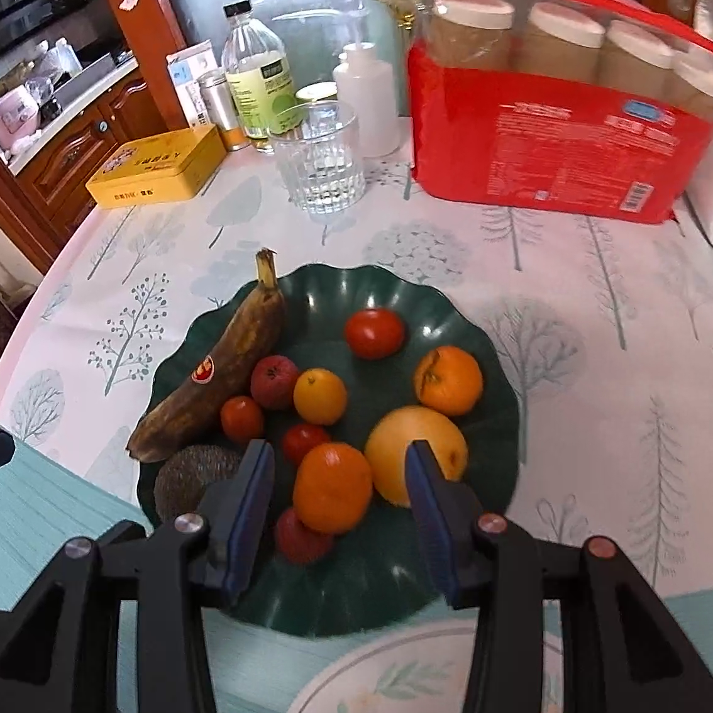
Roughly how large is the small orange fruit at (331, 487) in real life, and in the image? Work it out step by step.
Physical span ≈ 3.7 cm
Edges: (296, 480), (371, 495)
Apparent span = √((371 − 296)² + (495 − 480)²) = 76 px
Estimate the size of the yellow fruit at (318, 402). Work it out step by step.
Physical span ≈ 3.2 cm
Edges: (314, 424), (325, 369)
Apparent span = √((325 − 314)² + (424 − 369)²) = 56 px
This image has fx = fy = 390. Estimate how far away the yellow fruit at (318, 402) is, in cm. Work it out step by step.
Distance from the camera = focal length × physical span ÷ apparent span = 390 × 3.2 ÷ 56 = 22.3 cm
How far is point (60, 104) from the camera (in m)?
0.861
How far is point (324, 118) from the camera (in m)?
0.359
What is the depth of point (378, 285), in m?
0.263
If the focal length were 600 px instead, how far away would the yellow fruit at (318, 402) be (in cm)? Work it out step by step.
Distance from the camera = focal length × physical span ÷ apparent span = 600 × 3.2 ÷ 56 = 34.3 cm
